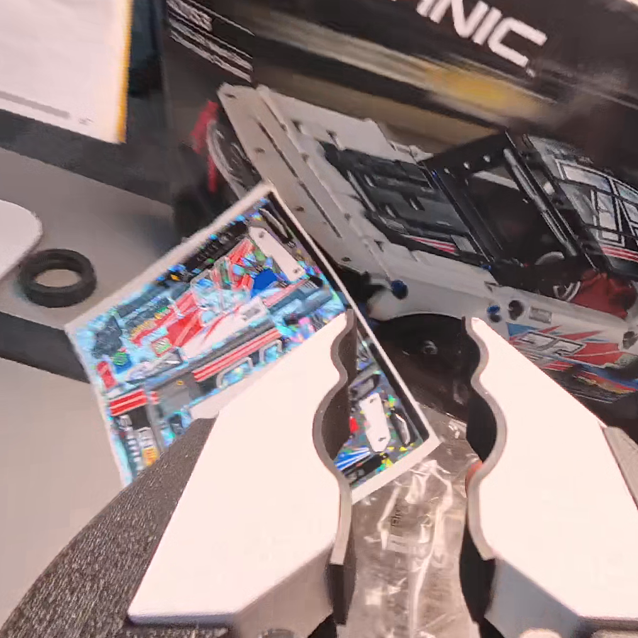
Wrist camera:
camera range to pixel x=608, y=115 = 20 cm
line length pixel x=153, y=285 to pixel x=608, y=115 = 25 cm
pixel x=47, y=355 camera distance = 35 cm
